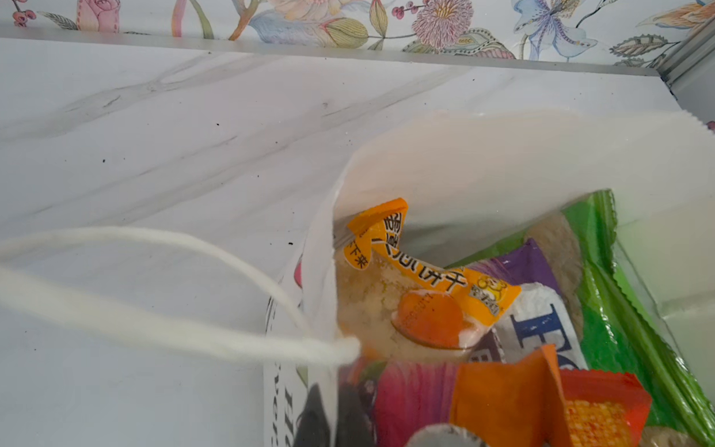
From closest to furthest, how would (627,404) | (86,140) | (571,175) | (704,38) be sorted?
(627,404)
(571,175)
(86,140)
(704,38)

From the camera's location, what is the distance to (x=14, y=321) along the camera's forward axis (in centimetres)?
29.5

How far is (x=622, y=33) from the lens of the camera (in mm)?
650

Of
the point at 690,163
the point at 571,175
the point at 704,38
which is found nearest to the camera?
the point at 690,163

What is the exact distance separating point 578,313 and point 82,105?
465 mm

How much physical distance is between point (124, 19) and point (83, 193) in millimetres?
233

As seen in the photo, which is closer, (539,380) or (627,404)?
(539,380)

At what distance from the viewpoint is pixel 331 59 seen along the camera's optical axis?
50.4 cm

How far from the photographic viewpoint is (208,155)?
0.397 metres

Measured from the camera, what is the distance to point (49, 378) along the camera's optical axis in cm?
28.8

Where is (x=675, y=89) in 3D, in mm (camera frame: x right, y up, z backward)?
(580, 232, -728)

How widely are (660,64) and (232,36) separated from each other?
75.6cm

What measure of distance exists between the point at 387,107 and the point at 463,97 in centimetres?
12.0

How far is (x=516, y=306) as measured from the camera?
17.9 cm

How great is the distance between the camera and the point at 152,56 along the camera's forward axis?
430 millimetres

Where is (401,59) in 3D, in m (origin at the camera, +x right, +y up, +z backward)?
(0.062, 0.223, -0.549)

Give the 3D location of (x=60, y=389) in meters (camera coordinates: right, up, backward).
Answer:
(-0.223, -0.116, -0.287)

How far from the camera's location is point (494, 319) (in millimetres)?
172

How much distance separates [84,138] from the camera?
36.9 centimetres

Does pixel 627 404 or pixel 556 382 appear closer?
pixel 556 382

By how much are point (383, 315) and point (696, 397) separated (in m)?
0.133

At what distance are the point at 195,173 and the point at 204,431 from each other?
218 millimetres

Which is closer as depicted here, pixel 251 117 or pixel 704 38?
pixel 251 117
